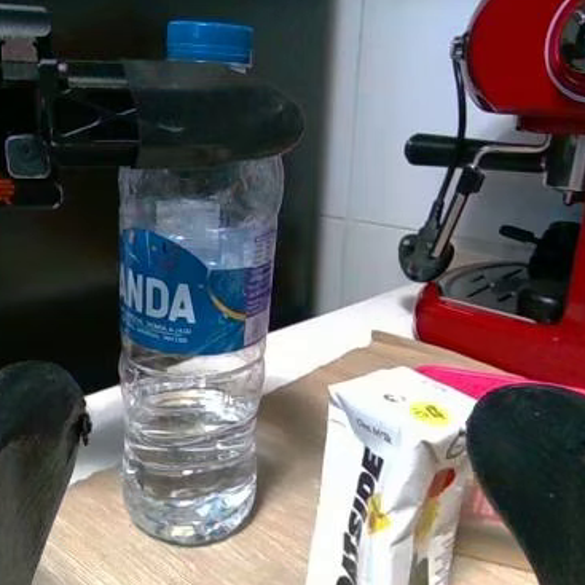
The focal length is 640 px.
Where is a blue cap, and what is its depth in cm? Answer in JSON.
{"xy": [204, 42], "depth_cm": 22.1}
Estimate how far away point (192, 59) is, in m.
0.224
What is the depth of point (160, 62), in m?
0.207
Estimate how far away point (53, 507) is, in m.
0.092
